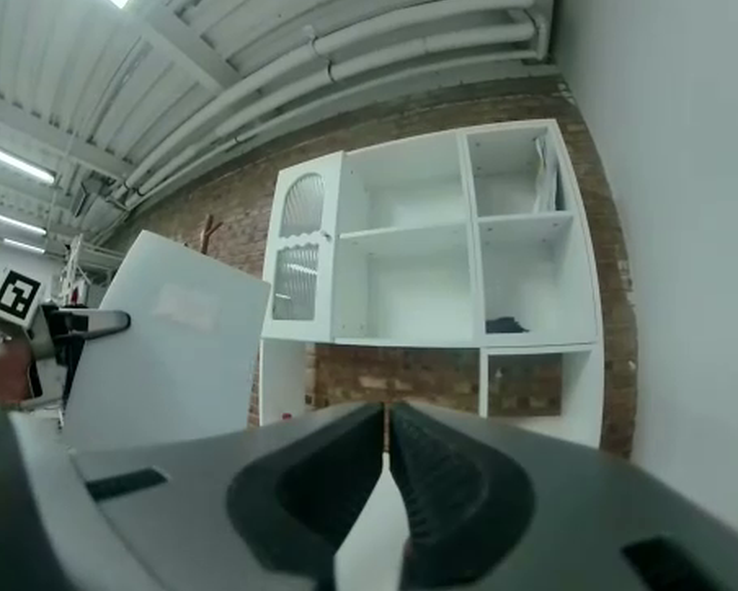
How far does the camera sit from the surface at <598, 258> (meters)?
0.685 m.
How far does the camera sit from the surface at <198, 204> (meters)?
1.746 m.
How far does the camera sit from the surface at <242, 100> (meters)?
1.273 m.
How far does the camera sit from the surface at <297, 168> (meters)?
0.857 m.
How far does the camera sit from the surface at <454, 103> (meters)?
0.990 m.
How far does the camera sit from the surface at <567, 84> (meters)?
0.759 m.
